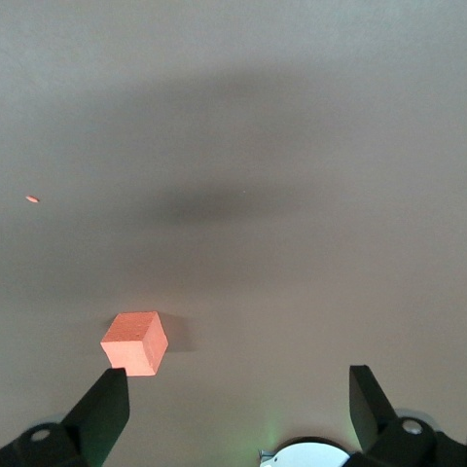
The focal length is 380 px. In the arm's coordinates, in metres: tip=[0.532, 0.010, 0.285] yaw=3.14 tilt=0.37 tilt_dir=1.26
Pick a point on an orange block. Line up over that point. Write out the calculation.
Orange block: pixel (136, 343)
Where the gripper would land: (282, 170)
Error right in the image ≈ -0.185 m
Error up in the image ≈ -0.219 m
Image right, in the arm's axes = (cos(yaw), sin(yaw)) = (cos(3.14), sin(3.14)) = (-1.000, 0.002)
Image up, in the arm's axes = (-sin(yaw), cos(yaw)) = (-0.002, -1.000)
Move = error right × image right + error up × image up = -0.185 × (-1.000, 0.002) + (-0.219) × (-0.002, -1.000) = (0.185, 0.219) m
New position = tip + move = (0.532, 0.010) + (0.185, 0.219) = (0.717, 0.229) m
Distance to move = √(0.185² + 0.219²) = 0.287 m
Already lined up (within 0.02 m)? 0.287 ≥ 0.02, so no
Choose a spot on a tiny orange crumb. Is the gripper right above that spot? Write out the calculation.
Tiny orange crumb: pixel (34, 200)
Where the gripper would land: (282, 170)
Error right in the image ≈ -0.314 m
Error up in the image ≈ -0.046 m
Image right, in the arm's axes = (cos(yaw), sin(yaw)) = (cos(3.14), sin(3.14)) = (-1.000, 0.002)
Image up, in the arm's axes = (-sin(yaw), cos(yaw)) = (-0.002, -1.000)
Move = error right × image right + error up × image up = -0.314 × (-1.000, 0.002) + (-0.046) × (-0.002, -1.000) = (0.314, 0.045) m
New position = tip + move = (0.532, 0.010) + (0.314, 0.045) = (0.846, 0.055) m
Distance to move = √(0.314² + 0.045²) = 0.317 m
Lined up (within 0.02 m)? 0.317 ≥ 0.02, so no
